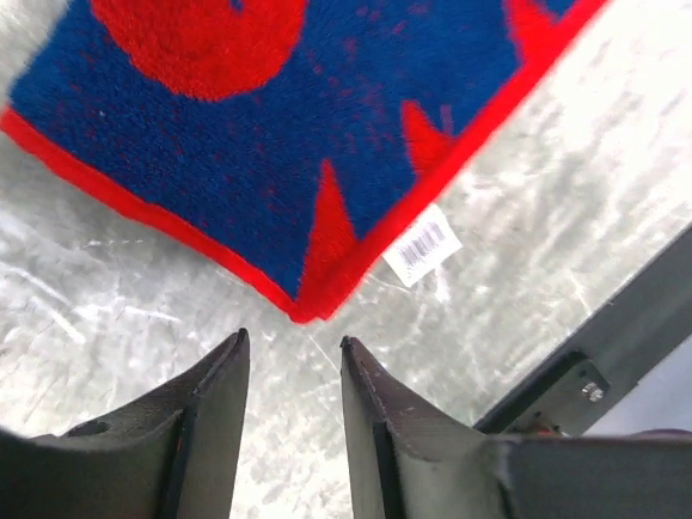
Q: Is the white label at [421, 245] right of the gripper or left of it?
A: Right.
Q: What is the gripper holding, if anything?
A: The gripper isn't holding anything; its jaws are open and empty.
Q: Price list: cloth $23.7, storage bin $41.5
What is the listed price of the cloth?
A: The cloth is listed at $23.7.
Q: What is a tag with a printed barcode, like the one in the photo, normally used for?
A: It is normally scanned to identify an item.
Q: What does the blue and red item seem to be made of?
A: Soft, fuzzy fabric, like terry cloth.
